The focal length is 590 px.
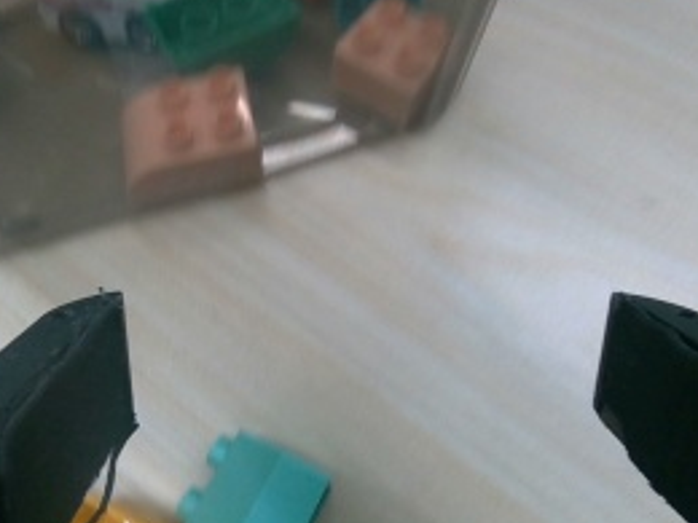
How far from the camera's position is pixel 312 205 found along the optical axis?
0.20m

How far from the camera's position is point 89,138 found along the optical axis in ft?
0.70

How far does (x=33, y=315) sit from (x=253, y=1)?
0.13 metres

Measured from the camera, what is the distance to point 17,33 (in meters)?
0.24

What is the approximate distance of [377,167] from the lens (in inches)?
8.33

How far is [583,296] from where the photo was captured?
191 mm

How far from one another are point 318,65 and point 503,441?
0.15 m

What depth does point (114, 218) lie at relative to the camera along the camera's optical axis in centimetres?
20.0

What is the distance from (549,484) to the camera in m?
0.17

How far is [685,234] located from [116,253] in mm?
192

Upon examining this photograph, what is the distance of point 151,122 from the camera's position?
19.0 cm

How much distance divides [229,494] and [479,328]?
0.09 m

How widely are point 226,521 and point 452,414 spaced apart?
0.241ft

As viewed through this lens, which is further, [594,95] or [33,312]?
[594,95]

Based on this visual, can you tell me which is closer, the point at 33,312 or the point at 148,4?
the point at 33,312

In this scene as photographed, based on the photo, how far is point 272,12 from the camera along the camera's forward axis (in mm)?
210

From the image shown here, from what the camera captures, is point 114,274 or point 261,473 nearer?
point 261,473

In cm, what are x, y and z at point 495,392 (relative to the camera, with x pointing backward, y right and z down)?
(-17.8, 4.4, 4.0)

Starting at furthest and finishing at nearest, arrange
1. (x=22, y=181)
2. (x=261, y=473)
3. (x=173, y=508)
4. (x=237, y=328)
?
(x=22, y=181) > (x=237, y=328) > (x=173, y=508) > (x=261, y=473)

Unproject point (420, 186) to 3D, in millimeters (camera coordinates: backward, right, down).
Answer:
(-208, 25, -26)

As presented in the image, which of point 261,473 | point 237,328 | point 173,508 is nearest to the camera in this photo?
point 261,473

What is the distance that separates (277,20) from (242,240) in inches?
3.18

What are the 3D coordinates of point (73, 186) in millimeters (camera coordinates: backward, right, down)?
(-205, -99, -27)
